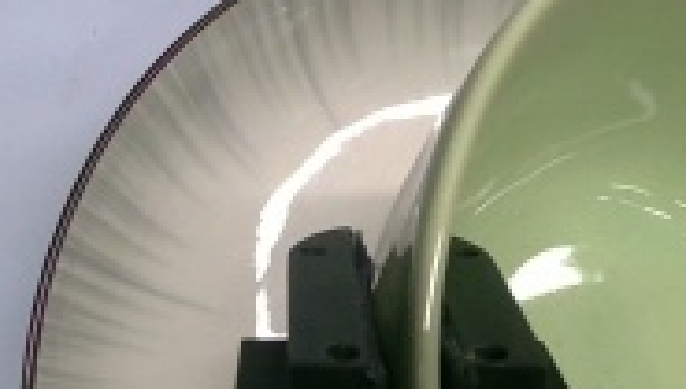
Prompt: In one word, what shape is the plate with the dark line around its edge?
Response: Round

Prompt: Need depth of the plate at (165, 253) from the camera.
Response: 14.0 centimetres

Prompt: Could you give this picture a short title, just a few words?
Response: Gripper grasping a green bowl

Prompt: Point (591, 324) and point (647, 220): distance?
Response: 2.0 centimetres

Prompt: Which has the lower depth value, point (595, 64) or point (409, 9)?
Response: point (595, 64)

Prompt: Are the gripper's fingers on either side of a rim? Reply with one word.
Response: Yes

